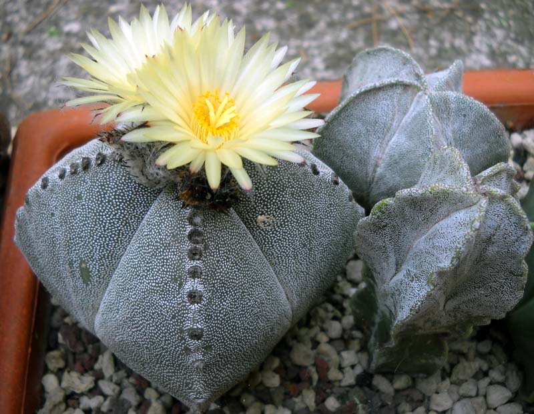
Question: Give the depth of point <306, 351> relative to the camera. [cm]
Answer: 30.6 centimeters

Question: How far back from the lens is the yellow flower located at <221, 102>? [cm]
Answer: 22.5 centimeters

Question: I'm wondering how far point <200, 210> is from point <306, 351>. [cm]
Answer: 9.4 centimeters

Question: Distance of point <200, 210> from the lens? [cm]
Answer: 23.3 centimeters

